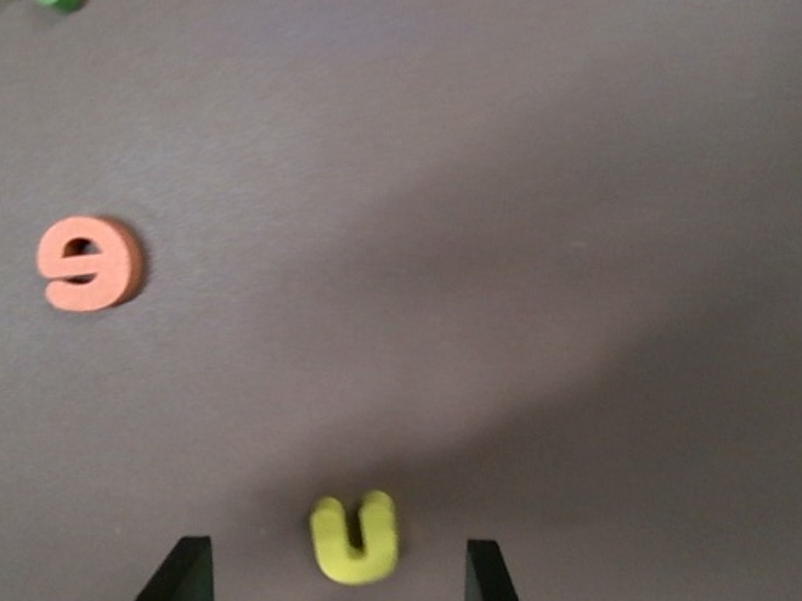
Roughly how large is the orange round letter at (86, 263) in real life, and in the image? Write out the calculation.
True span ~ 2.9 cm
Edge pixels: (36, 263), (143, 263)
Span in the image = 143 - 36 = 107 px
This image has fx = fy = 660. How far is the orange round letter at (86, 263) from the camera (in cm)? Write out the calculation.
Depth = focal length * true span / span in the image = 660 * 2.9 / 107 = 17.9 cm
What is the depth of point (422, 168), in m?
0.179
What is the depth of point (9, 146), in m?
0.181
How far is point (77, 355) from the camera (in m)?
0.190
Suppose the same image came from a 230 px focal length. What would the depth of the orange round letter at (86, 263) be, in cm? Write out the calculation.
Depth = focal length * true span / span in the image = 230 * 2.9 / 107 = 6.2 cm
